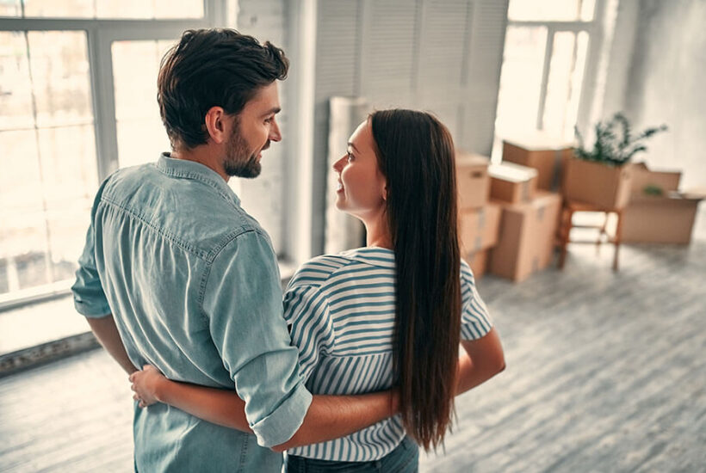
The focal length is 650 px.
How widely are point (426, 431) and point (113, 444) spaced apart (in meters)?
1.89

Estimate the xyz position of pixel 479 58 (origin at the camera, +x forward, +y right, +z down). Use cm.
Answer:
(473, 92, -129)

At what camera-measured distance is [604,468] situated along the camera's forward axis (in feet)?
8.91

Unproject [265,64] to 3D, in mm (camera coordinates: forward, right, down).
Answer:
(1133, -152, -298)

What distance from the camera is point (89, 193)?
142 inches

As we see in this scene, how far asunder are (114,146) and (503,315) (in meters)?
2.50

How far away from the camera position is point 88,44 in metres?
3.31

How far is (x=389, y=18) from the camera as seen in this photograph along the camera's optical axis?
13.3 ft

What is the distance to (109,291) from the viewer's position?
128 centimetres

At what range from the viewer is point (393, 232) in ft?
4.04

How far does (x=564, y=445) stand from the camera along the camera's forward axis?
2852 mm

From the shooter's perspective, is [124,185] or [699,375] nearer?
[124,185]

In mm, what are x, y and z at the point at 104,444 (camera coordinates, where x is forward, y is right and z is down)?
(2738, -1042, 872)

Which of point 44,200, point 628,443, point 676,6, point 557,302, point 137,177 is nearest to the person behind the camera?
point 137,177

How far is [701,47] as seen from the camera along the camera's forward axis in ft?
18.4

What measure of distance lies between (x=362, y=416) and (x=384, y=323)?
0.18m

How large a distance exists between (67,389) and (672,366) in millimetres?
3151

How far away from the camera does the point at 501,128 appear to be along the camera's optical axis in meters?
5.72

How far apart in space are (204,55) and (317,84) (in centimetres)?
278

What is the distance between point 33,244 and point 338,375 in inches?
113

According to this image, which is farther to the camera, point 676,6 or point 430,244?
point 676,6

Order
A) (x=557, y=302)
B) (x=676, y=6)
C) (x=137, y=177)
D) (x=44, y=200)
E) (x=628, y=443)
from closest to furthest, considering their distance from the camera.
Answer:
(x=137, y=177) → (x=628, y=443) → (x=44, y=200) → (x=557, y=302) → (x=676, y=6)

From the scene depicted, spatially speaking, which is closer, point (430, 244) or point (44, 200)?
point (430, 244)
